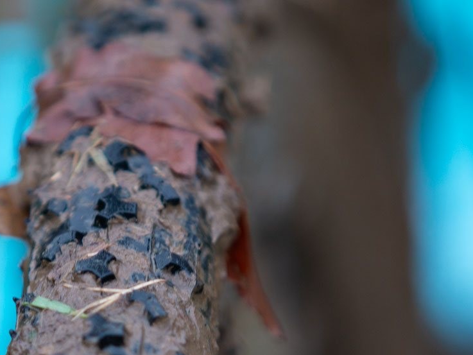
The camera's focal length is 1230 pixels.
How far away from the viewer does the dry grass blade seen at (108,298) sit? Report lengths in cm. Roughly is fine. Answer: 21 centimeters
